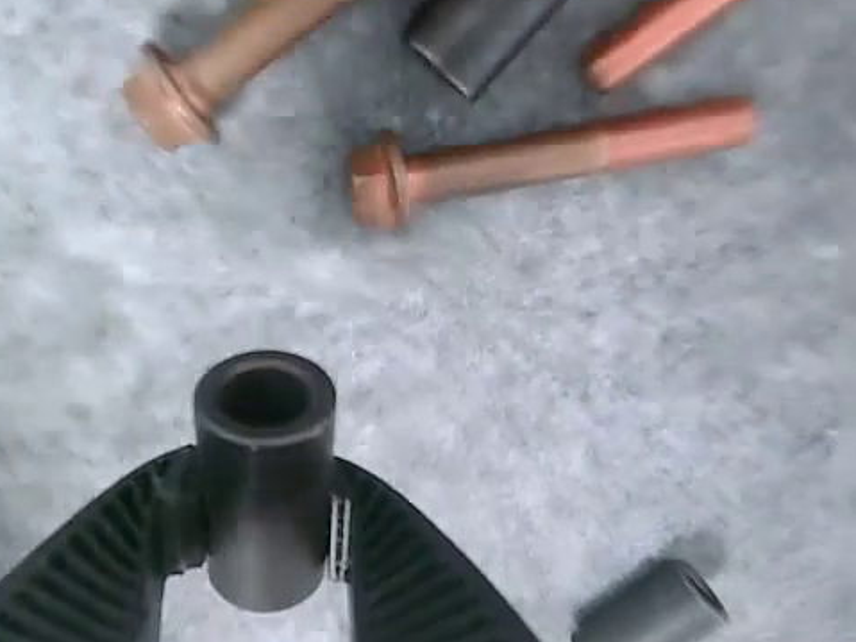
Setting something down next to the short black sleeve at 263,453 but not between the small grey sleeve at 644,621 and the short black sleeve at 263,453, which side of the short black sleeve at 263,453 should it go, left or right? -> Left.
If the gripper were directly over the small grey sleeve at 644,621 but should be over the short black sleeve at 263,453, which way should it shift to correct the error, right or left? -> Left.
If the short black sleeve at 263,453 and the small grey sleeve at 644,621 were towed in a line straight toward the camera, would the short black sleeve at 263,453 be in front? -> Yes.
